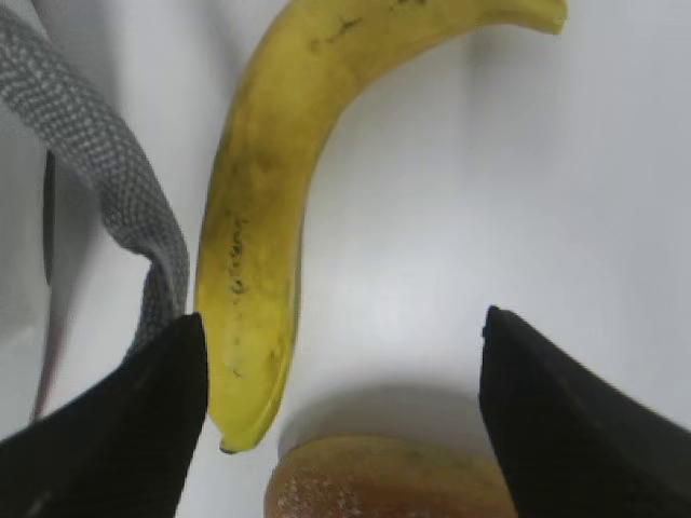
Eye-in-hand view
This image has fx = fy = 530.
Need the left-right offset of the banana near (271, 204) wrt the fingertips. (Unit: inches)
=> 0.9 left
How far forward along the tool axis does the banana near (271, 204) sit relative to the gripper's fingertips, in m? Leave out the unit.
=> 0.061
